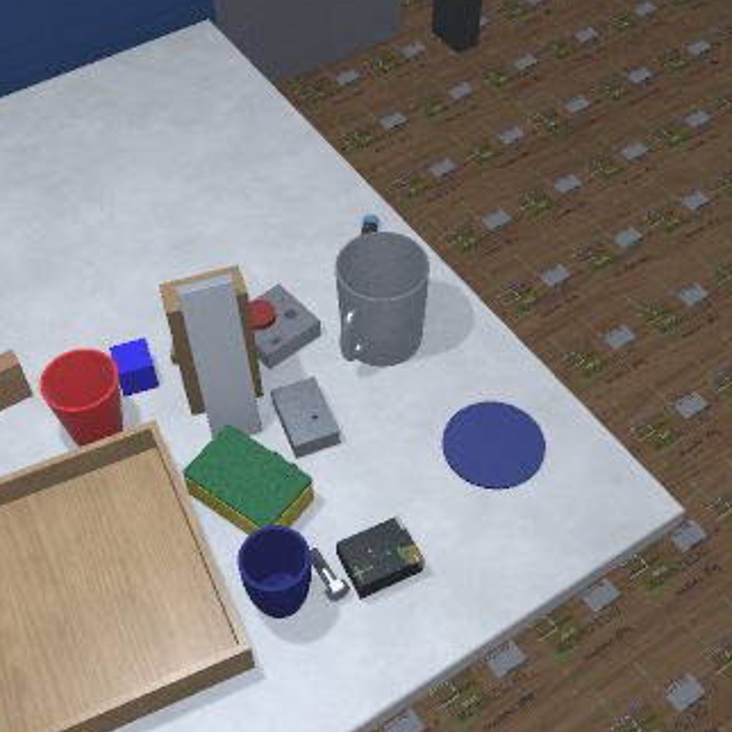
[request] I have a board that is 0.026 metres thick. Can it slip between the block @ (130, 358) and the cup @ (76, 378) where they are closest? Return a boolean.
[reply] False
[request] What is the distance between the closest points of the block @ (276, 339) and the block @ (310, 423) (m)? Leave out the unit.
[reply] 0.041
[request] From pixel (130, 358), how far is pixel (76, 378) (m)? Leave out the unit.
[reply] 0.059
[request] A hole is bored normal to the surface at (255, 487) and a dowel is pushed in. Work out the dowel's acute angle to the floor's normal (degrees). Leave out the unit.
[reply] 0
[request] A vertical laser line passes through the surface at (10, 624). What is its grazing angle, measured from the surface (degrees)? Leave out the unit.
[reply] 90
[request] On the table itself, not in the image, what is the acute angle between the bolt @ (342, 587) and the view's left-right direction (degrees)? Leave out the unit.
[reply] 58
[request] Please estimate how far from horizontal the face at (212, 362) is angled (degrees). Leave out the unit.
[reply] 78
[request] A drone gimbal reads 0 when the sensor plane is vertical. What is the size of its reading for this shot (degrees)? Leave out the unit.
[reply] 52
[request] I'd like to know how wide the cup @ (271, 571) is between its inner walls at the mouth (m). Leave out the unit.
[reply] 0.054
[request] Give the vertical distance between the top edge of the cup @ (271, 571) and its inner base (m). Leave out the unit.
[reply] 0.067
